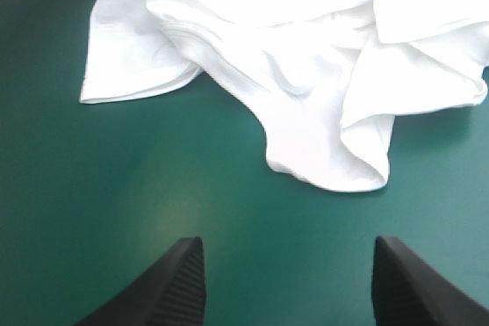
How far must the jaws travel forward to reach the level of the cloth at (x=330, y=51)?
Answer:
Measured along the approach axis, the fingertips are short of the cloth at (x=330, y=51) by 0.217 meters.
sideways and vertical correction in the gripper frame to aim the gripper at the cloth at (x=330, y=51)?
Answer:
To line the gripper up with the cloth at (x=330, y=51) in its own frame, it should move 0.035 meters right and 0.032 meters up.
